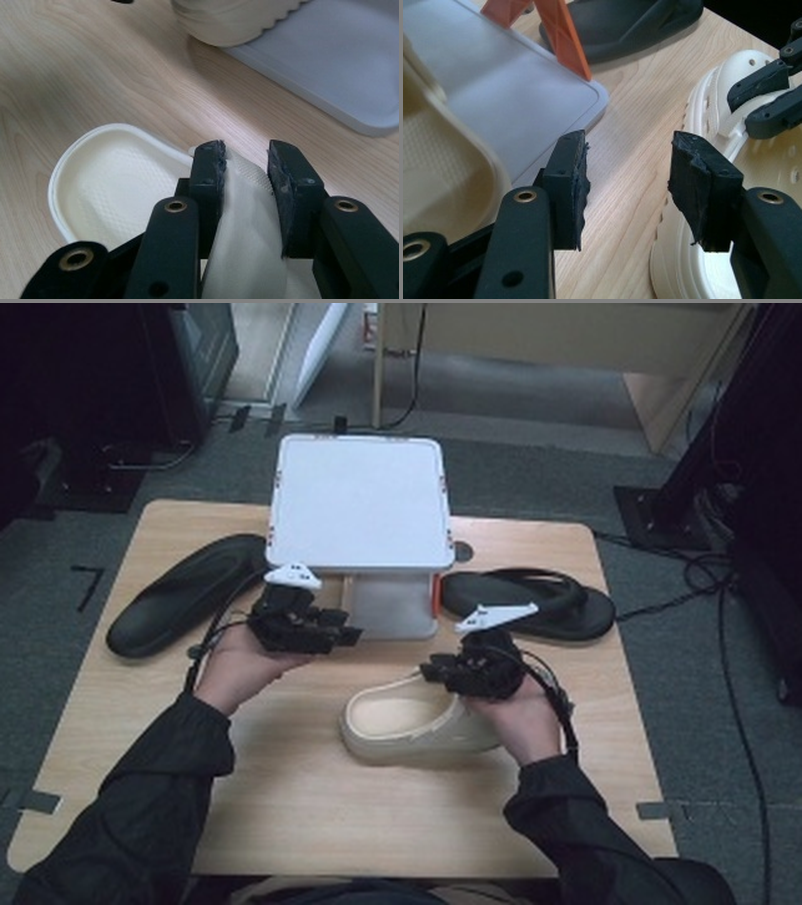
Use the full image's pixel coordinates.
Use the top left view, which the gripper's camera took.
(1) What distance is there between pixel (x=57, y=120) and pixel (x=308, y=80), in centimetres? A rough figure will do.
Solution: Straight-line distance, pixel (x=57, y=120) to pixel (x=308, y=80): 23 centimetres.
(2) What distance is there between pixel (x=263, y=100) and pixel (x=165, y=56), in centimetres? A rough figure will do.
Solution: Straight-line distance, pixel (x=263, y=100) to pixel (x=165, y=56): 11 centimetres.
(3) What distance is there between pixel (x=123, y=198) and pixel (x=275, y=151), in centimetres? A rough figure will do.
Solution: Straight-line distance, pixel (x=123, y=198) to pixel (x=275, y=151): 11 centimetres.
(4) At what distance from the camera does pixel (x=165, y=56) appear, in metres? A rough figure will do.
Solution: The z-distance from the camera to pixel (x=165, y=56) is 0.27 metres.
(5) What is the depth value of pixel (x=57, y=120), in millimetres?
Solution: The camera is separated from pixel (x=57, y=120) by 272 millimetres.
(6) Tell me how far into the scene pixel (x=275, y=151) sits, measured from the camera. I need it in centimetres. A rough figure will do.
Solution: Measured from the camera, pixel (x=275, y=151) is 10 centimetres away.
